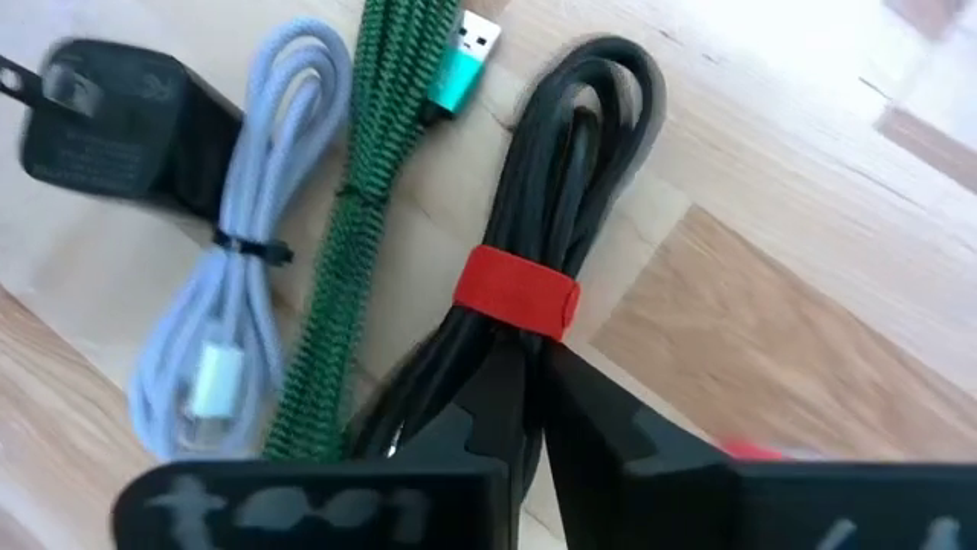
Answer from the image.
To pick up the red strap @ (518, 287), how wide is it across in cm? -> 1.4 cm
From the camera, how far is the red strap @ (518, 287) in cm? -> 10.6 cm
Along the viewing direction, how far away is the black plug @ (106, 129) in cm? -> 10.0 cm
